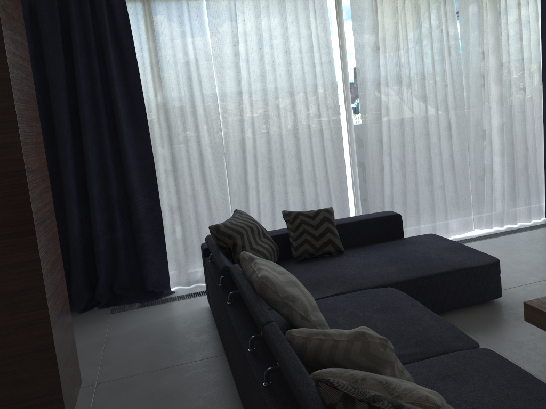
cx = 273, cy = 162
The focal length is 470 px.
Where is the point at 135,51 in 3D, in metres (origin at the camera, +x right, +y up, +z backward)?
(-1.13, 0.92, -3.89)

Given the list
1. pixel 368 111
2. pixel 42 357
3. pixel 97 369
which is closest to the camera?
pixel 42 357

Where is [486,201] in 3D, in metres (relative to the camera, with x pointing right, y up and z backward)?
(2.16, -0.39, -4.78)

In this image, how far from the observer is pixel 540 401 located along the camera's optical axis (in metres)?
1.65

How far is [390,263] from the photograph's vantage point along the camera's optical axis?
10.5 feet

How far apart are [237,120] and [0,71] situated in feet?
7.21

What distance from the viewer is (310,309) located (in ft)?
7.31

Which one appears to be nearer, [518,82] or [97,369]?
[97,369]

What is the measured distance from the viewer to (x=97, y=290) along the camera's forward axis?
381 cm

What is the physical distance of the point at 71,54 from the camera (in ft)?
12.2

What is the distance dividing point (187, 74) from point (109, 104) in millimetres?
674

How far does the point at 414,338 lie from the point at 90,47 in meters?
3.09

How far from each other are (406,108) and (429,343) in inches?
109

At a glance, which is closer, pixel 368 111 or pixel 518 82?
pixel 368 111

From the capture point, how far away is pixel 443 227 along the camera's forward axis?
183 inches

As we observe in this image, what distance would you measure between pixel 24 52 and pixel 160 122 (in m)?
1.59

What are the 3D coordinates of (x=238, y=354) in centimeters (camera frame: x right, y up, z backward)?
(-16, -88, -216)

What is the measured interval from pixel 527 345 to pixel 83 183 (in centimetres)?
329

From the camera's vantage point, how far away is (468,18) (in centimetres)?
455

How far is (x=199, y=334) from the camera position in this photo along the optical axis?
3.17 meters

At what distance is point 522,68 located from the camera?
15.4ft

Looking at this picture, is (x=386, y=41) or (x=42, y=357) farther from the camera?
(x=386, y=41)

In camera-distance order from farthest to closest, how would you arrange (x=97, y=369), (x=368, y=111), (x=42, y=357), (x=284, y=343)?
(x=368, y=111) → (x=97, y=369) → (x=42, y=357) → (x=284, y=343)
